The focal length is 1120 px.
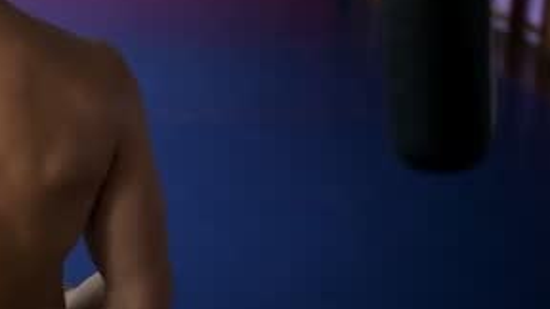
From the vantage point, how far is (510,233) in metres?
3.92

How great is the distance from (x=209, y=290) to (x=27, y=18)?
228 cm

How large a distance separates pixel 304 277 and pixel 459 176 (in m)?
1.35

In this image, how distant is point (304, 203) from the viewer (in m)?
4.12

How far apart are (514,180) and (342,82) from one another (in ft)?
5.95

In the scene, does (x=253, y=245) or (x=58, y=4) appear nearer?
(x=253, y=245)

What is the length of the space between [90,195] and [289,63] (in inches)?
216

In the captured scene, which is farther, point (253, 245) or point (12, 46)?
point (253, 245)

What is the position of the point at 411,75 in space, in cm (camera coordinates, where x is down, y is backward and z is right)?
(-11, -163, 19)

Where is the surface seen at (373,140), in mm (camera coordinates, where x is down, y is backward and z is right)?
(-65, -5035, 432)

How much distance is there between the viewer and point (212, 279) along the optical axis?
339 cm

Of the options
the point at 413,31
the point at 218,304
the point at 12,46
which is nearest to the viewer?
the point at 12,46

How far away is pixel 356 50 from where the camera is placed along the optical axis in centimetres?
713

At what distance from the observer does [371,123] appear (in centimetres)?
535

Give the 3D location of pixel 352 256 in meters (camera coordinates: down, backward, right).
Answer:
(0.32, -3.62, 0.24)

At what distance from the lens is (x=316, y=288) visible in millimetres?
3357

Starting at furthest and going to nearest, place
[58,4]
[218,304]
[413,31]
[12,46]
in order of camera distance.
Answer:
[58,4] > [218,304] > [413,31] > [12,46]

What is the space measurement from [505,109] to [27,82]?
486 cm

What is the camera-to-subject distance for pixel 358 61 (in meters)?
6.79

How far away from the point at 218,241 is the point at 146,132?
8.52 ft

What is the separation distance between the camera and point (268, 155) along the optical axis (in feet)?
15.4

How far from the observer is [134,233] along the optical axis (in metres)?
1.13
